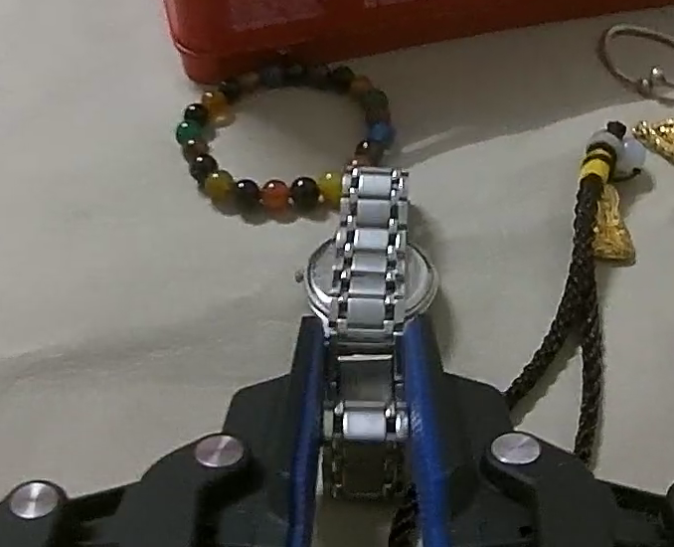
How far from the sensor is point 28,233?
0.16 m

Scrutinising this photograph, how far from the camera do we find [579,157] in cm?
17.2

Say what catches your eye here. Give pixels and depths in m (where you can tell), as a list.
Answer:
- coloured bead bracelet (284, 136)
- silver watch (372, 266): 0.132 m
- braided black cord (572, 295)

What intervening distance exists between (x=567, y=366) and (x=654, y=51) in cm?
14.9

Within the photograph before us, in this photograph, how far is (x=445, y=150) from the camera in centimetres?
17.3

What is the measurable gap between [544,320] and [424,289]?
0.03 m

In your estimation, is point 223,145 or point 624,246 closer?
point 624,246

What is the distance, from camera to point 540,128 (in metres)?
0.18

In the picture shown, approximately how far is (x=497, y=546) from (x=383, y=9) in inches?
6.68

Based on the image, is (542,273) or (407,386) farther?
(542,273)

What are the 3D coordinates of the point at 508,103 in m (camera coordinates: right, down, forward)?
(0.055, -0.054, 0.186)

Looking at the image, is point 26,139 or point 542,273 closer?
point 542,273

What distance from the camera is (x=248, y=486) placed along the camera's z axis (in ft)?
0.25

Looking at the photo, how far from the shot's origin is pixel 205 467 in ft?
0.25

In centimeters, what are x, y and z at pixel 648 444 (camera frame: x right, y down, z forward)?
(6.9, 4.1, 12.2)

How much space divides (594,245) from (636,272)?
1.4cm

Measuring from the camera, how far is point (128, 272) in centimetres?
14.9

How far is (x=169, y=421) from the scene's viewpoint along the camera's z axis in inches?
5.03
